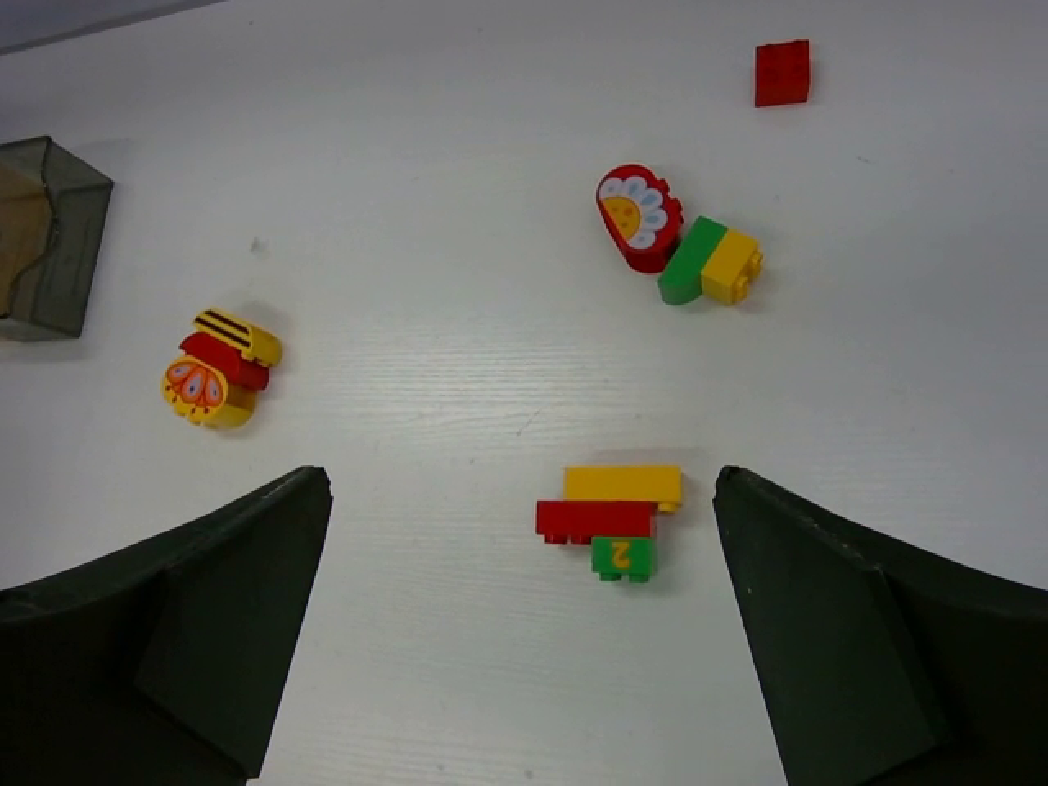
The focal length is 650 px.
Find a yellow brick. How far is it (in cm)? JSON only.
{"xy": [606, 483], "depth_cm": 35.2}
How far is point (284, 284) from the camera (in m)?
0.494
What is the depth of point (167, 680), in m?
0.084
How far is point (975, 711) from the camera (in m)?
0.063
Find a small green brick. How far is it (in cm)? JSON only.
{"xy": [682, 277], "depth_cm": 36.9}
